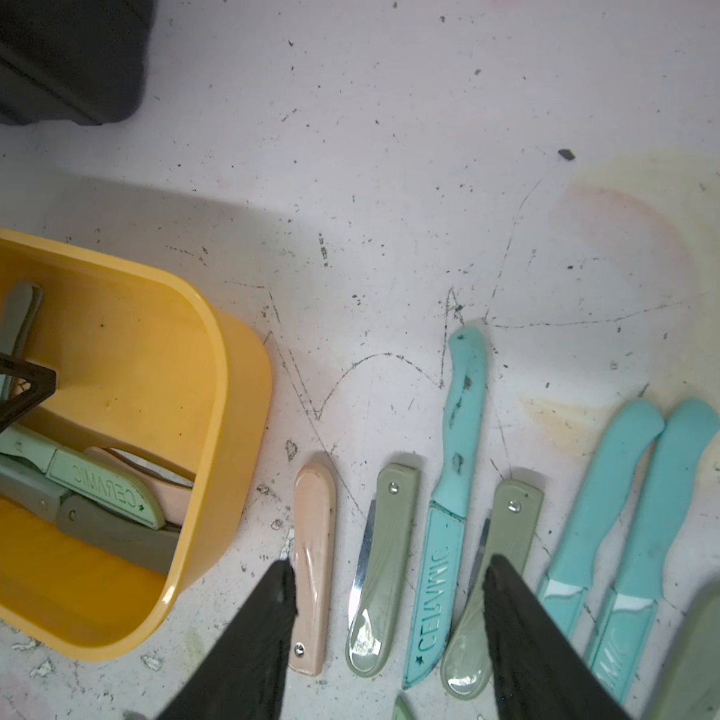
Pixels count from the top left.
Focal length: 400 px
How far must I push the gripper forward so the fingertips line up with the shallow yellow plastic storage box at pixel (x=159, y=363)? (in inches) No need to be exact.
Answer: 6 inches
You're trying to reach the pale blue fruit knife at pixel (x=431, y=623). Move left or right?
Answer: right
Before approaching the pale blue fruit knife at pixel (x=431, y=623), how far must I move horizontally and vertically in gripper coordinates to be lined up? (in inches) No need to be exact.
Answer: 1 inch right, 4 inches down
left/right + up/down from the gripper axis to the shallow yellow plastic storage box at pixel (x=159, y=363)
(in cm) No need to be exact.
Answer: 14 centimetres left, 3 centimetres down
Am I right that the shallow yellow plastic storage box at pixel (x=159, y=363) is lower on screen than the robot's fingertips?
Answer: no
